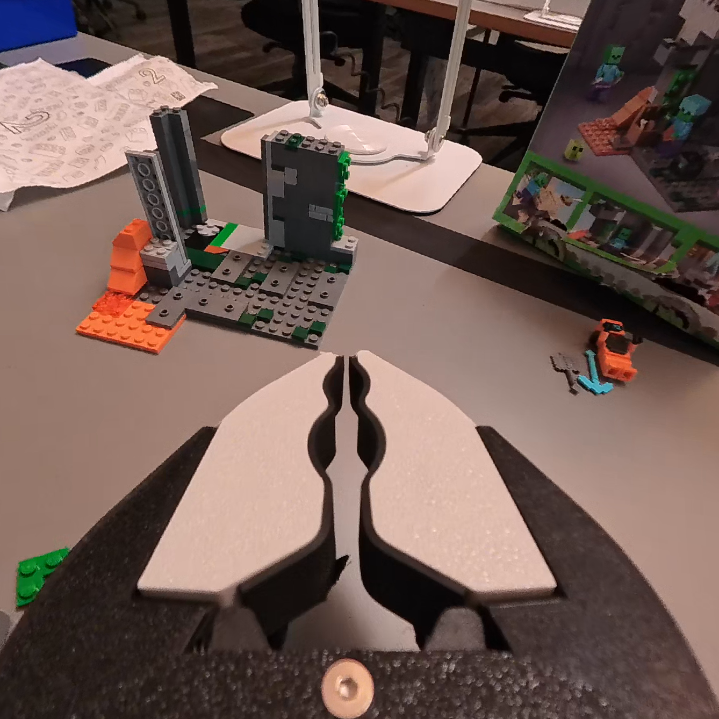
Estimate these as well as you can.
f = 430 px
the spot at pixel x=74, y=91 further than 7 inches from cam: yes
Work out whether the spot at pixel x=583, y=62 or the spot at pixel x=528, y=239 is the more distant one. spot at pixel x=528, y=239
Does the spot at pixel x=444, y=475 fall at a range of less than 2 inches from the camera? no
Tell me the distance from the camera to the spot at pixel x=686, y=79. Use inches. 10.1
